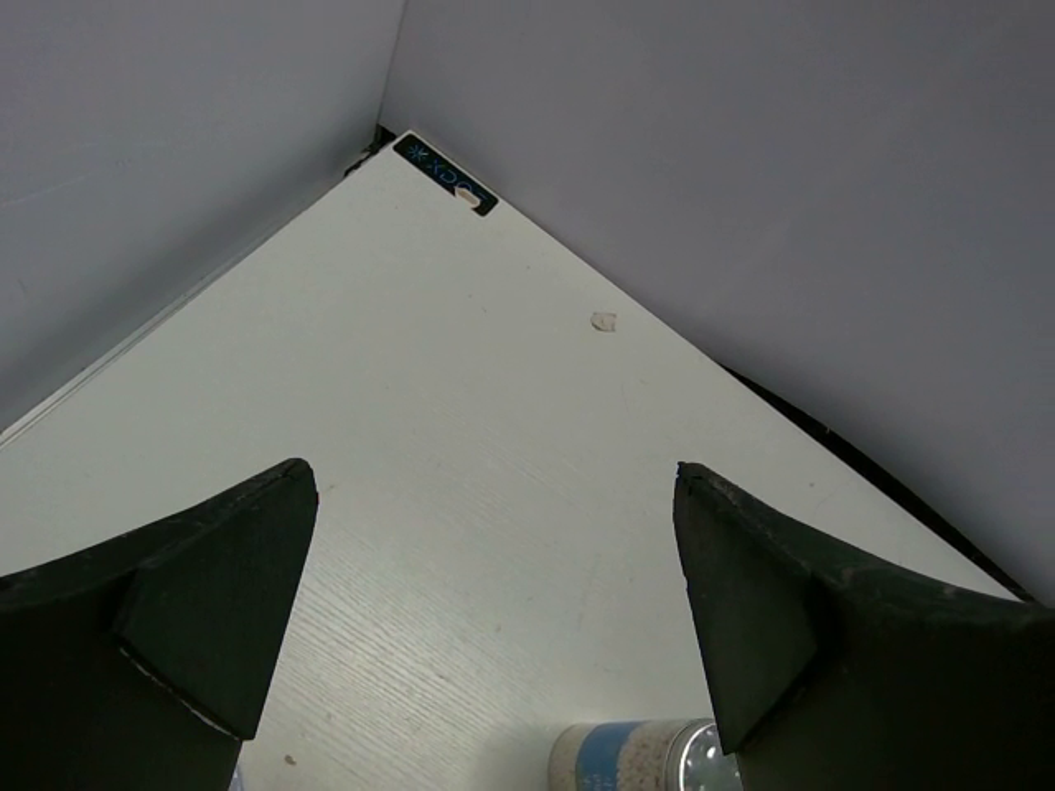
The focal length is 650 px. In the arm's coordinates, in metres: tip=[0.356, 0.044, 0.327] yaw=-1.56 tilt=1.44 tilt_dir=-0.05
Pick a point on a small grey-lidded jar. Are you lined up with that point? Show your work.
Small grey-lidded jar: at (653, 753)
Spot straight below the gripper: (297, 668)
Gap right in the image ≈ 0.167 m
Gap up in the image ≈ -0.047 m
Image right, in the arm's axes = (cos(yaw), sin(yaw)) = (cos(-1.56), sin(-1.56)) = (0.011, -1.000)
Image up, in the arm's axes = (-sin(yaw), cos(yaw)) = (1.000, 0.011)
Move = gap right × image right + gap up × image up = 0.167 × (0.011, -1.000) + (-0.047) × (1.000, 0.011) = (-0.045, -0.168) m
Goal = tip + move = (0.356, 0.044) + (-0.045, -0.168) = (0.311, -0.124) m
Distance to move = √((-0.045)² + (-0.168)²) = 0.174 m
Lined up (within 0.02 m)? 0.174 ≥ 0.02, so no
